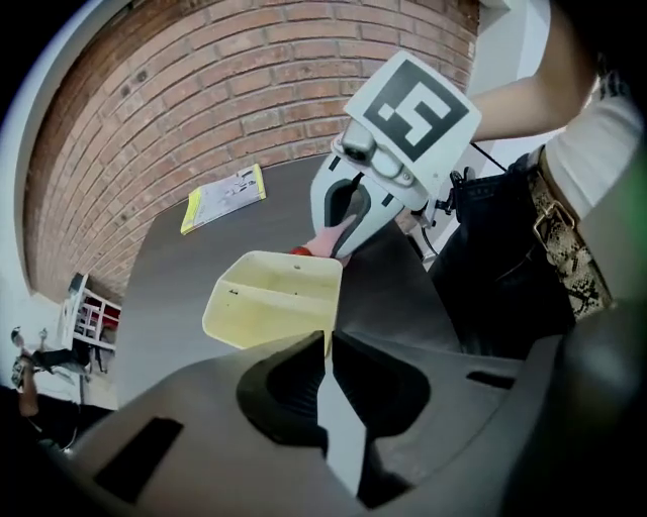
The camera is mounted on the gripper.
dist the point at (302, 224) to the cloth near (329, 240): 6.2 inches.
depth at the point at (247, 237): 12.0 inches.
viewer distance to the cloth near (329, 240): 6.6 inches.
